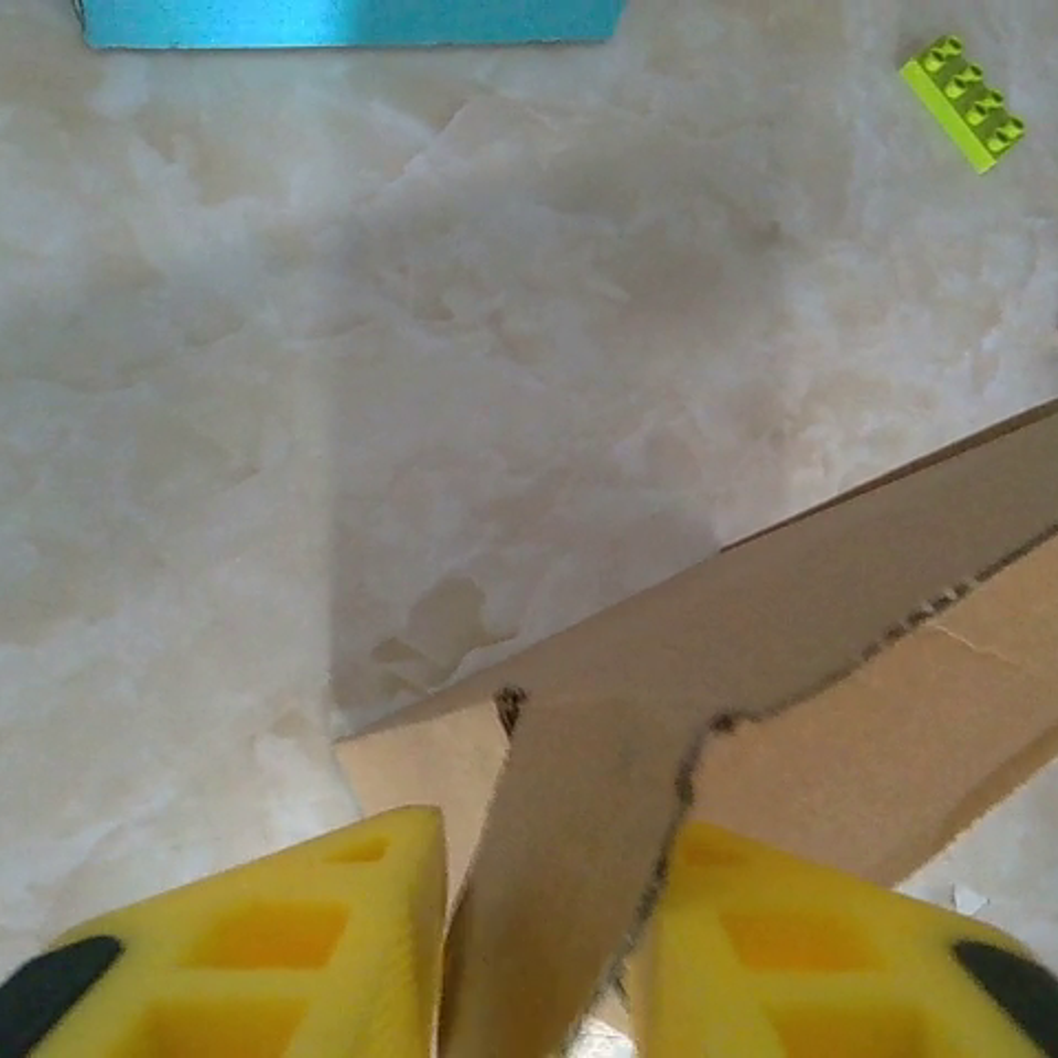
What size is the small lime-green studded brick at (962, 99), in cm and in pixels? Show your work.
True span ≈ 6.2 cm
Endpoints: (924, 49), (1004, 154)
Span in the image = √((1004 - 924)² + (154 - 49)²) = 132 px
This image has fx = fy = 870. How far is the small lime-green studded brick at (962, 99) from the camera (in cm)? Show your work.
Depth = focal length · true span / span in the image = 870 · 6.2 / 132 = 40.9 cm
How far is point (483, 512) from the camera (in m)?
0.285
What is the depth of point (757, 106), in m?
0.373
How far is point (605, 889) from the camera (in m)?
0.077
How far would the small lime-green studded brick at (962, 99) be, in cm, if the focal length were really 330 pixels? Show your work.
Depth = focal length · true span / span in the image = 330 · 6.2 / 132 = 15.5 cm
